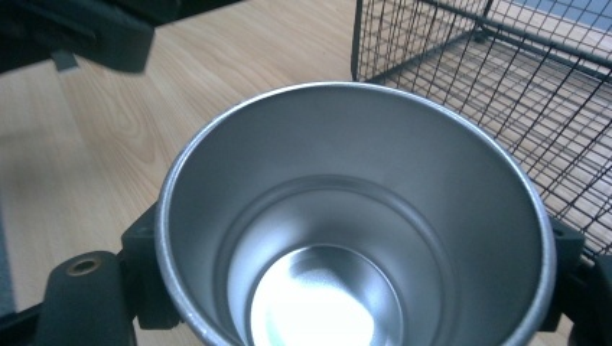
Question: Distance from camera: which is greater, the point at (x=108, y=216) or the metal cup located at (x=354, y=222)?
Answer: point at (x=108, y=216)

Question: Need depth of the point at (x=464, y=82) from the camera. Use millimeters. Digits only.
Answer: 301

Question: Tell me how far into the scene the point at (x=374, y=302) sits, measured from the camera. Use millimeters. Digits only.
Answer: 101

